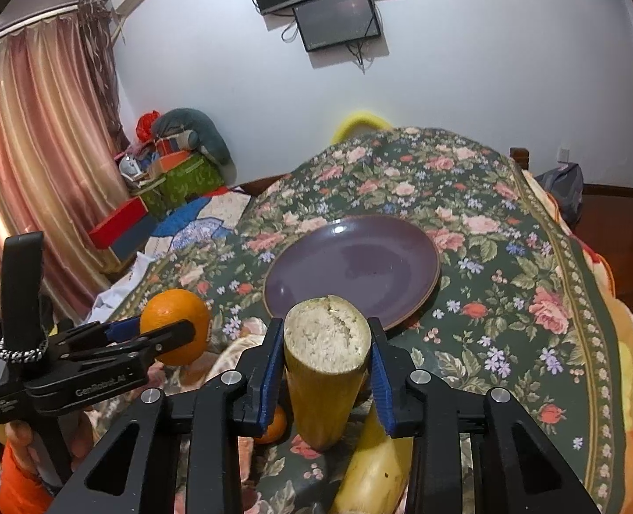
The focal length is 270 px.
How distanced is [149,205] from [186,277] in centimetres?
149.7

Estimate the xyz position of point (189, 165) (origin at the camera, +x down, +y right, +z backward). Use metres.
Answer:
(-0.568, -0.793, -1.493)

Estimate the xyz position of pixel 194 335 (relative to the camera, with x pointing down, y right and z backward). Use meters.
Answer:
(0.060, -0.094, -0.189)

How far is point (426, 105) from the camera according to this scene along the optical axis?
119.1 centimetres

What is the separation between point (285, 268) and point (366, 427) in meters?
0.223

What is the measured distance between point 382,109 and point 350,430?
147.7 cm

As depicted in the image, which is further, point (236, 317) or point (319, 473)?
point (236, 317)

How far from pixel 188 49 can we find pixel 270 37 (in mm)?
593

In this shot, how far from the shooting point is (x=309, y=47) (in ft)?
3.515

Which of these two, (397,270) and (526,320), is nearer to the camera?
(526,320)

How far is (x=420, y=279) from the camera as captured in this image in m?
0.252

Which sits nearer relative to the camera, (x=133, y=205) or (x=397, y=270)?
(x=397, y=270)

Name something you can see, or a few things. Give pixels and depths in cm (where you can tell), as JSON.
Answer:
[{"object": "orange sleeve", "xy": [19, 492]}, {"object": "screen", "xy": [339, 19]}, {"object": "small orange", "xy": [274, 426]}, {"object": "plate", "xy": [286, 295], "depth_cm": 30.0}]

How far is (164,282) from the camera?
0.443m

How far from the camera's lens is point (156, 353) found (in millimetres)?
152

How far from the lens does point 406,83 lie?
114.0 centimetres

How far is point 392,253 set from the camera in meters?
0.307

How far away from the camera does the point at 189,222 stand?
1008 millimetres
